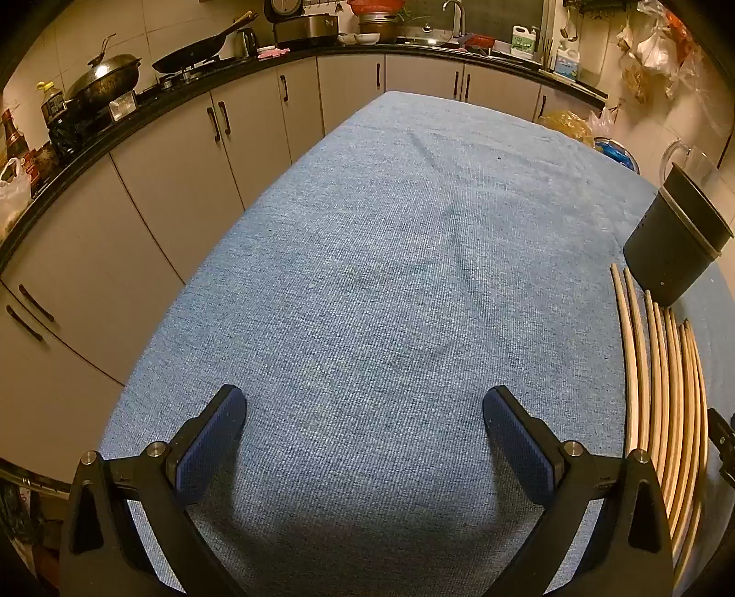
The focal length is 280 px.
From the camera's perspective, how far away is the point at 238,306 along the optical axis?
13.6 cm

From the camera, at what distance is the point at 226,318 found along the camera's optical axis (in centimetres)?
13.2

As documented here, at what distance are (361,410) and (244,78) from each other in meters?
1.096

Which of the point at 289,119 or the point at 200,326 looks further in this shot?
the point at 289,119

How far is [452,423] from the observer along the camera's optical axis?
105 mm

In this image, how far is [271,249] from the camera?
16.0 cm

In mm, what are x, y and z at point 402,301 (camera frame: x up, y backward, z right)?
(2, -139, 18)

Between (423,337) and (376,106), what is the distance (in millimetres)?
368

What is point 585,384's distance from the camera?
110mm

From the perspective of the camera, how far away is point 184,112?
533 mm

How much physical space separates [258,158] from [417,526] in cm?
118.3

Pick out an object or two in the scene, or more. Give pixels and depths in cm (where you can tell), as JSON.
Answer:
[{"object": "blue tablecloth", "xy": [391, 275], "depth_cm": 14.9}, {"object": "holder", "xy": [675, 243]}]

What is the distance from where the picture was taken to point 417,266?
15.3 centimetres

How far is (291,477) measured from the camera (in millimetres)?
91

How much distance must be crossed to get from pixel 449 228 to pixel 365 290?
7.5 cm

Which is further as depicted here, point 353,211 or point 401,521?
point 353,211

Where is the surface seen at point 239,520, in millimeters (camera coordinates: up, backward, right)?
(-83, -79, -49)

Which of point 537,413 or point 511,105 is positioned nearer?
point 537,413
